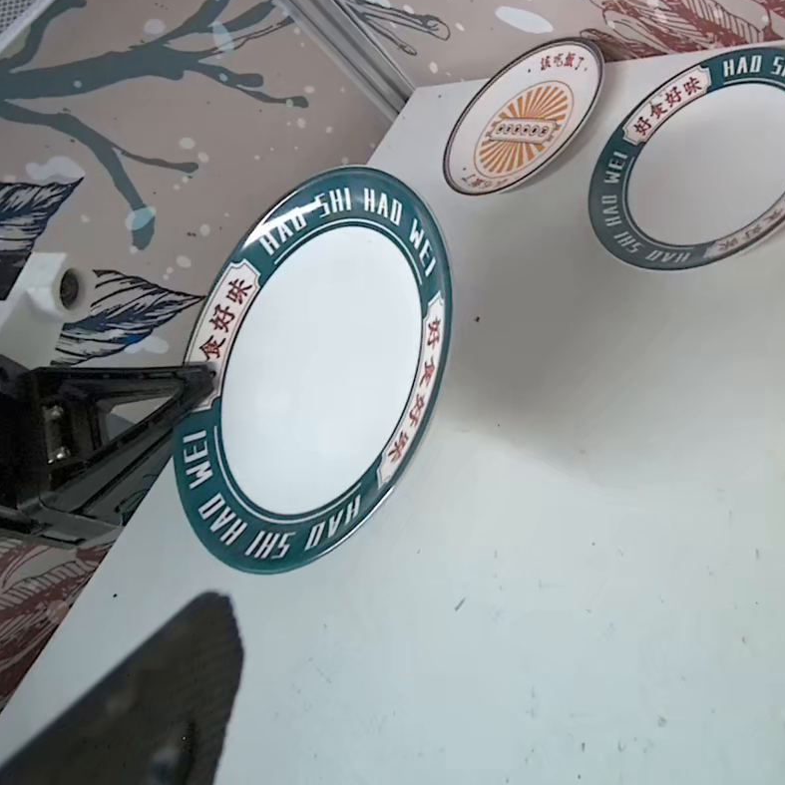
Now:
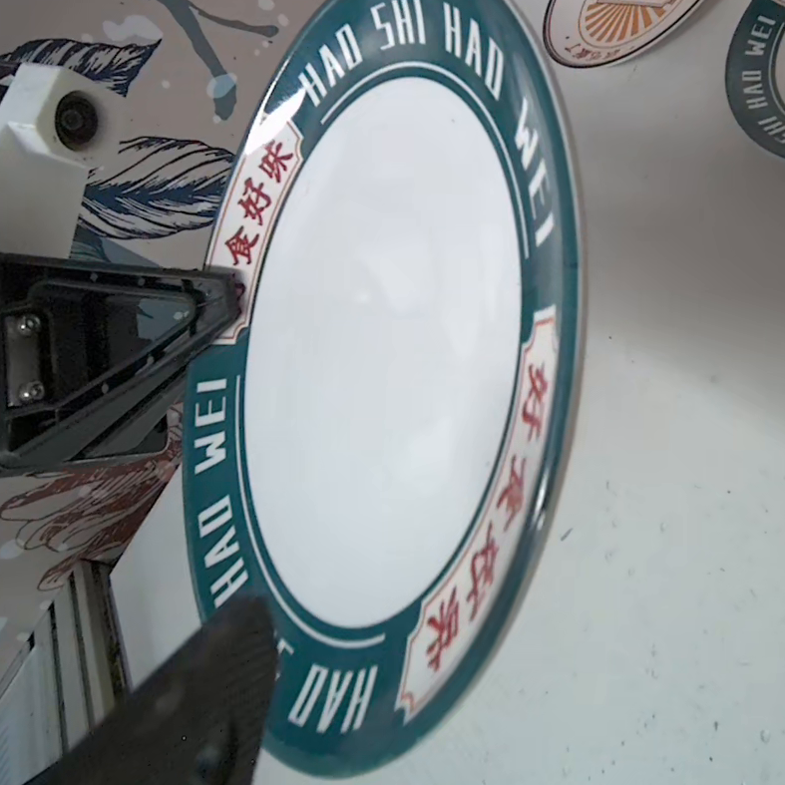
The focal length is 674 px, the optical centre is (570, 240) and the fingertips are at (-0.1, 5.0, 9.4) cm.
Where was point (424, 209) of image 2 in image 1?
[354, 315]
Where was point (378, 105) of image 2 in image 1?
[320, 248]
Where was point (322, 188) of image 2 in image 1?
[274, 304]
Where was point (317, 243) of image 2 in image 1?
[270, 340]
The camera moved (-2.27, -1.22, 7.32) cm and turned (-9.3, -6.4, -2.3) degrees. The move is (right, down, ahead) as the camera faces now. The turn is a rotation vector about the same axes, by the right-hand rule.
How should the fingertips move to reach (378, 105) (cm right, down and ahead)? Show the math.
Same point in image 1: (320, 248)
Lens distortion: small, but non-square pixels can throw off triangulation
Depth by eye ~ 18.7 cm
Right of the camera ~ -5.3 cm
Down from the camera ~ -3.5 cm
Offset = (right, down, depth) - fingertips = (-5.3, -3.5, 18.7) - (-0.1, 5.0, 9.4) = (-5.2, -8.5, 9.3) cm
Between the fingers? no
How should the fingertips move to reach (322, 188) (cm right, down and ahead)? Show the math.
Same point in image 1: (274, 304)
Lens distortion: small, but non-square pixels can throw off triangulation
Depth by eye ~ 20.7 cm
Right of the camera = (x - centre x) * depth / focal length = (322 - 570) * 20.7 / 674 = -7.6 cm
Down from the camera = (y - centre y) * depth / focal length = (188 - 240) * 20.7 / 674 = -1.6 cm
Offset = (right, down, depth) - fingertips = (-7.6, -1.6, 20.7) - (-0.1, 5.0, 9.4) = (-7.5, -6.6, 11.3) cm
Between the fingers? no
